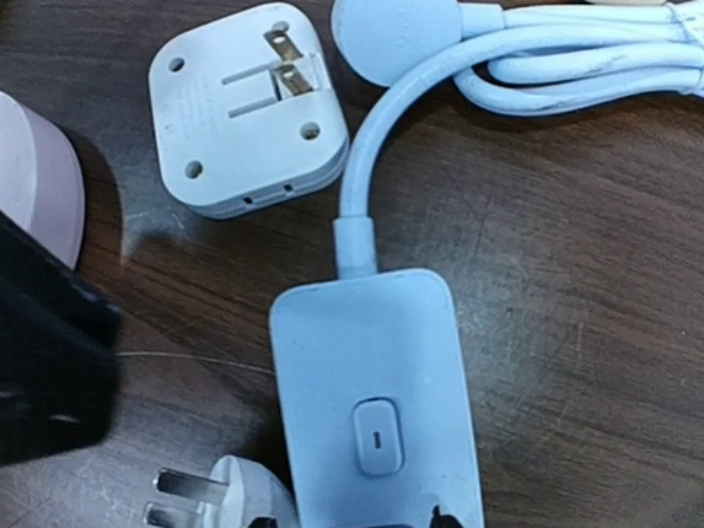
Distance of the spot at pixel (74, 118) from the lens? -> 16.4 centimeters.
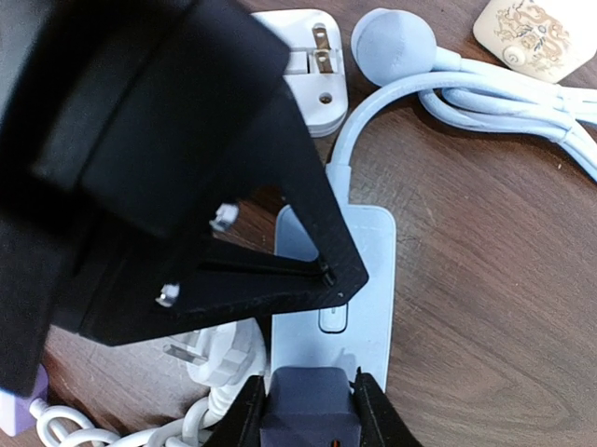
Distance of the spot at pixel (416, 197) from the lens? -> 14.0 centimeters.
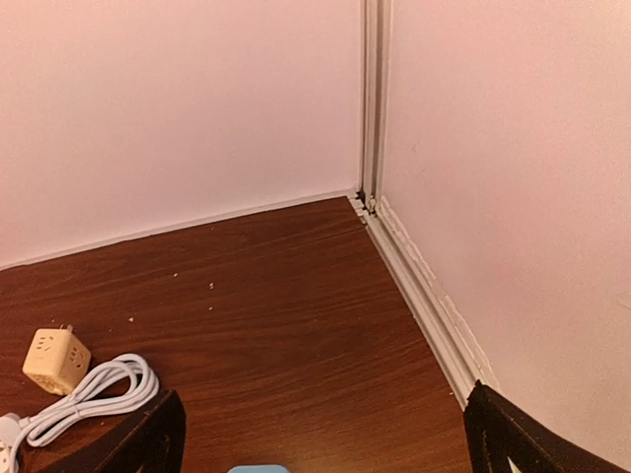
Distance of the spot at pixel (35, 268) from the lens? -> 42.5 centimeters.
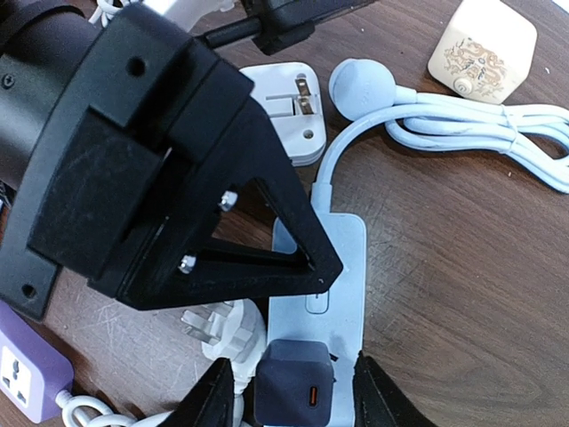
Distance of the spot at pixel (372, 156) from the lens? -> 17.3 centimeters.
